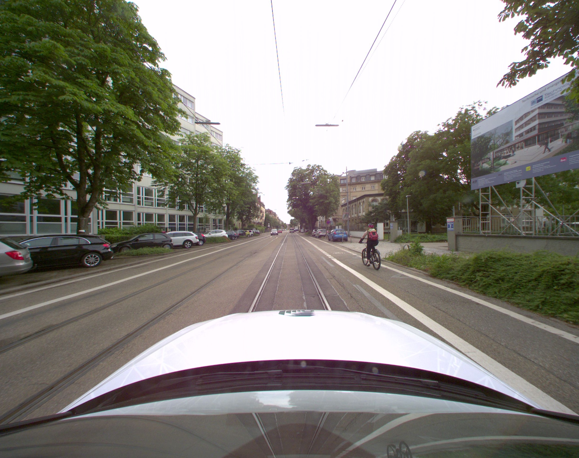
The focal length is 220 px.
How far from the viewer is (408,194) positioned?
27.8 meters

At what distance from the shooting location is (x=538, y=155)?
28.9ft

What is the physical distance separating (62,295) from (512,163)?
1687 cm

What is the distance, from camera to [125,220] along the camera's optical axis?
2975cm

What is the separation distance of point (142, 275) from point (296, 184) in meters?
39.3

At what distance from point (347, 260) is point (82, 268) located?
11674 mm

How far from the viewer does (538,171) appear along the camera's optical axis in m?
8.80

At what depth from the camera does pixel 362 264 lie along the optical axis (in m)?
9.26

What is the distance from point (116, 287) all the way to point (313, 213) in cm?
4147

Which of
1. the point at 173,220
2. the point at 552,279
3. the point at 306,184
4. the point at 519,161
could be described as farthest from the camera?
the point at 306,184

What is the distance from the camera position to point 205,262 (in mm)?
10325

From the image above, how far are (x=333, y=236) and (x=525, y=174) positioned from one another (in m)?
16.3

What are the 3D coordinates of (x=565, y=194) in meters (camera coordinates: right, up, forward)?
(24.39, 2.98, 19.47)

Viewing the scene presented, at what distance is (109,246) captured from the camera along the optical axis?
9.97 metres

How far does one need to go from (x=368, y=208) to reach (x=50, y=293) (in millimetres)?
43992

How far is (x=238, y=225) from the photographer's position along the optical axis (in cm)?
6900

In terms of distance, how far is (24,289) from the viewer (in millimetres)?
6241

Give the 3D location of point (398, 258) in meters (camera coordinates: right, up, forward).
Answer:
(4.97, -1.45, 10.31)

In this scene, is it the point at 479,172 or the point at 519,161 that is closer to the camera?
the point at 519,161

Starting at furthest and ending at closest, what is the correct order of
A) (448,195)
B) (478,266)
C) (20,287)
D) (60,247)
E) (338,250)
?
(448,195) > (338,250) > (60,247) > (20,287) > (478,266)

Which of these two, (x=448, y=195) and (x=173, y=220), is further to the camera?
(x=173, y=220)

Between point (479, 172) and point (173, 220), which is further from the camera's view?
point (173, 220)

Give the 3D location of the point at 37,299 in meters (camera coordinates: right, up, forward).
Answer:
(-6.04, -1.66, 5.10)
